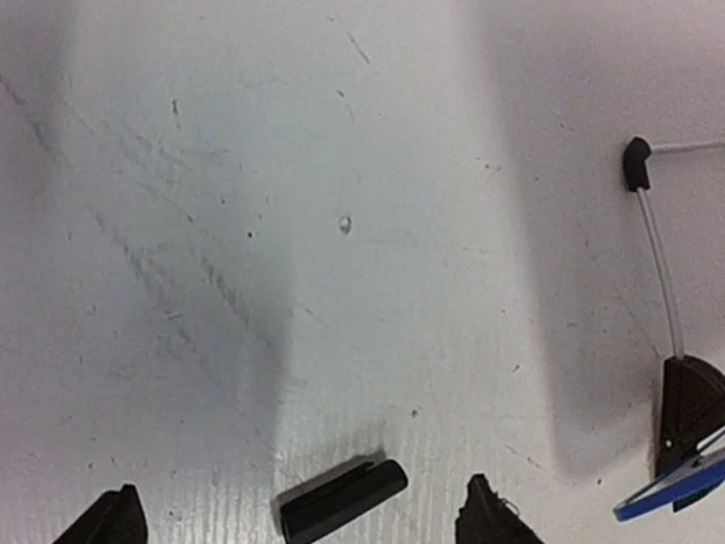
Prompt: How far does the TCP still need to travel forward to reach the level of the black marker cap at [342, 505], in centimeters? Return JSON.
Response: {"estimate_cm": 4.0}

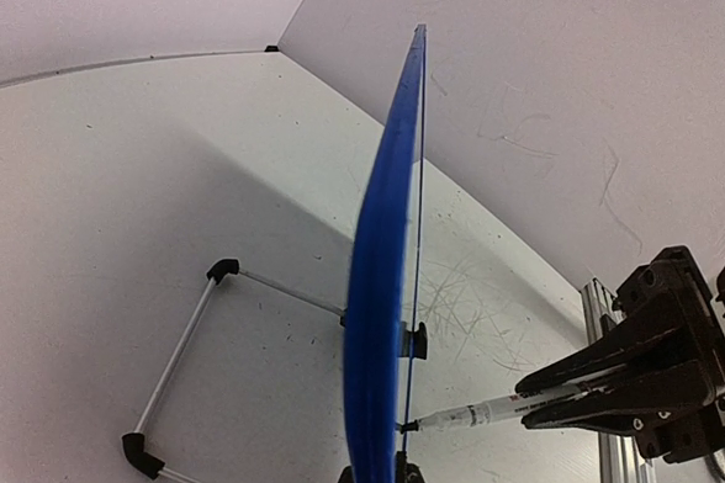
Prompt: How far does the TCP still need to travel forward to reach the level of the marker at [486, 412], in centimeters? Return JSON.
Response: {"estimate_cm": 5.4}

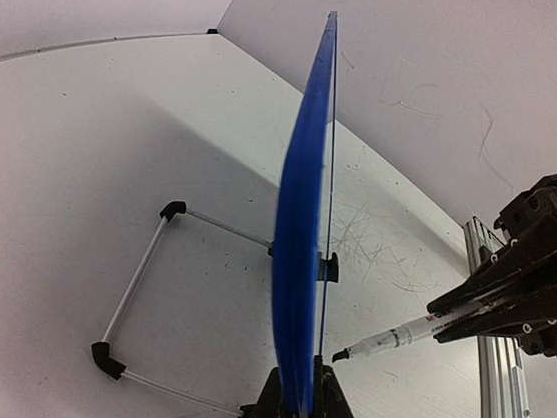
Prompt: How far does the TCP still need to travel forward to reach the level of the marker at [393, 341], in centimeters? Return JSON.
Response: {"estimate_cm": 3.4}

